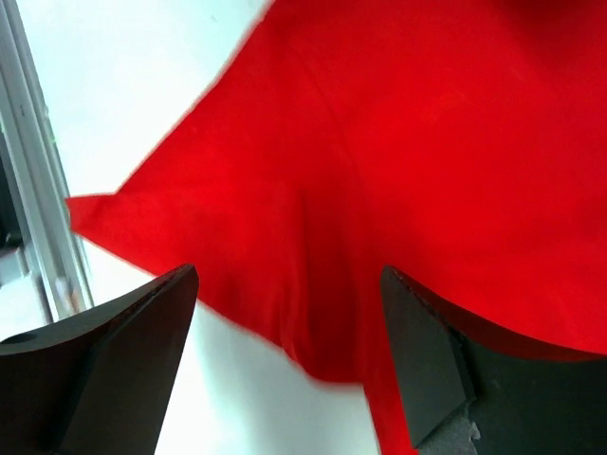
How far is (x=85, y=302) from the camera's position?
24.3 centimetres

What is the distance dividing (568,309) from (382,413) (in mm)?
99

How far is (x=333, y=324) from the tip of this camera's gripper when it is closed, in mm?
57

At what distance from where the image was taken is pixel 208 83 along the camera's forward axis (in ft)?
0.709

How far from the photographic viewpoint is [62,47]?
9.76 inches

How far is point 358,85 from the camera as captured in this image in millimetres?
187

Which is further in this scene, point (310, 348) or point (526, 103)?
point (310, 348)

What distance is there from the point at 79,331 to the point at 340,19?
0.183 m

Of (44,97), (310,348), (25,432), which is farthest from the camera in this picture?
(44,97)

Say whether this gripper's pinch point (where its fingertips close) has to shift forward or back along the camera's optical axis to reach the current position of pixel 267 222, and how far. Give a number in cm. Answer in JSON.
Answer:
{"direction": "forward", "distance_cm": 5.1}

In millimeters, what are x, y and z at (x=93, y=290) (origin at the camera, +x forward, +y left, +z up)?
(241, 137, -37)

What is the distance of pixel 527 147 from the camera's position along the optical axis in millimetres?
165

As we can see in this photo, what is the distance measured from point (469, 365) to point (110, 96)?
255mm

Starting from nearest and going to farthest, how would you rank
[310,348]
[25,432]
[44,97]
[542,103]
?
[25,432]
[542,103]
[310,348]
[44,97]

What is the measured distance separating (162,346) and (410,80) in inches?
6.28

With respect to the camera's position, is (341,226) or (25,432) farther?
(341,226)

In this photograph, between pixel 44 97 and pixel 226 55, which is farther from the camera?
pixel 44 97

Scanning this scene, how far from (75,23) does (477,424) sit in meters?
0.310

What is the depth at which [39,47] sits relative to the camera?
9.97 inches

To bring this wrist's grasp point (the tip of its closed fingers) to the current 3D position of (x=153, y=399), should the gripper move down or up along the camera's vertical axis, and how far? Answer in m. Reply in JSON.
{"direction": "down", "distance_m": 0.032}

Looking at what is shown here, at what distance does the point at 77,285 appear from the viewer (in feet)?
0.802

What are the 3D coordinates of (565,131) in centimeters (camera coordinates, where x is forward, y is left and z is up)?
(16.0, -11.4, 4.4)

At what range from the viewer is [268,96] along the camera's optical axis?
0.201 m

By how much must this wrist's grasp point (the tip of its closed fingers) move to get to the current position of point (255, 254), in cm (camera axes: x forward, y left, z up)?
(5.5, 2.0, 0.5)

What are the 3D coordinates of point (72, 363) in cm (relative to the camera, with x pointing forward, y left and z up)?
(6.9, 4.4, -2.5)

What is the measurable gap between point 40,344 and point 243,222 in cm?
14.0

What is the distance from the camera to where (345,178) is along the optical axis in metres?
0.189
